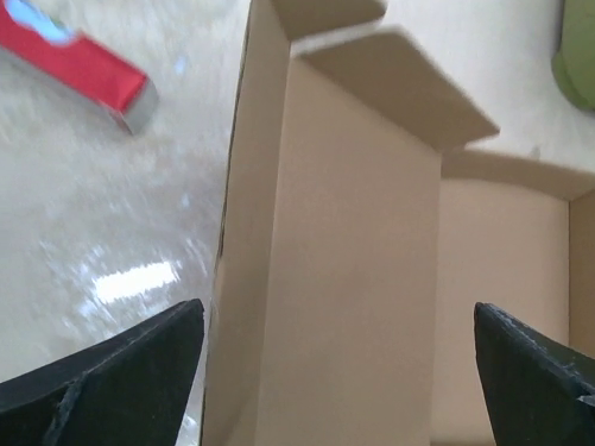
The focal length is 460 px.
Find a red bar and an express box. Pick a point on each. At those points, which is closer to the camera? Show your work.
Red bar: at (69, 52), depth ≈ 32.4 cm
Express box: at (366, 290), depth ≈ 29.2 cm
Comparison: 29.2 < 32.4
Closer: express box
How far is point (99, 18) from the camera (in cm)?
38.0
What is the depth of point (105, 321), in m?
0.355
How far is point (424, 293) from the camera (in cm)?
34.7
